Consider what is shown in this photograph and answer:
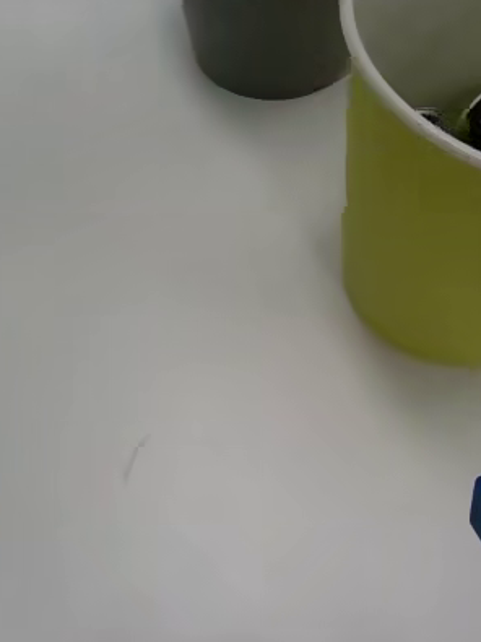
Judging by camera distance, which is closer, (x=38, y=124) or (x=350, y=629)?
(x=350, y=629)

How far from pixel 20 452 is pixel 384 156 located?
292 mm

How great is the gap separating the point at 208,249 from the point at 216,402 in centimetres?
12.5

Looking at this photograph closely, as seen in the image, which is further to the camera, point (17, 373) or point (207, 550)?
point (17, 373)

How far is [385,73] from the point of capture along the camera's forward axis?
0.394 metres

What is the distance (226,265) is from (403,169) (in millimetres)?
218

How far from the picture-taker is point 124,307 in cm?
47.2

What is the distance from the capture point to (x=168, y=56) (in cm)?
59.2

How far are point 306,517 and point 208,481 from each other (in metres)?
0.066

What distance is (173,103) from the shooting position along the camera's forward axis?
566 mm

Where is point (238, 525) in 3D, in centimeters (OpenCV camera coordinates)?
(-0.2, 12.9, 40.1)

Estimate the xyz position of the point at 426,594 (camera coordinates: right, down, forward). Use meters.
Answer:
(0.112, 0.164, 0.383)

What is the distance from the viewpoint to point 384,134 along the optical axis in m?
0.284

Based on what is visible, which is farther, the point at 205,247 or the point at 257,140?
the point at 257,140

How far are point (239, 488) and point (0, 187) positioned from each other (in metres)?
0.311

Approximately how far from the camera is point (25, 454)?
41.7 centimetres

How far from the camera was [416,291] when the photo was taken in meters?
0.373

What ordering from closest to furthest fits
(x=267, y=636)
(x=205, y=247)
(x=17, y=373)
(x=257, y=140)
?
(x=267, y=636), (x=17, y=373), (x=205, y=247), (x=257, y=140)

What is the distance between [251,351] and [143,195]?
163mm

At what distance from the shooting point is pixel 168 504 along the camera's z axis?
0.406m

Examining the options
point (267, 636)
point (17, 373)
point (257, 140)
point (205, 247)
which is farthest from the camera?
point (257, 140)

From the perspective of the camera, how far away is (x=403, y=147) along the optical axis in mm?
277

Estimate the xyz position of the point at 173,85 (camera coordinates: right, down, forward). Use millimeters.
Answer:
(-61, -213, 575)
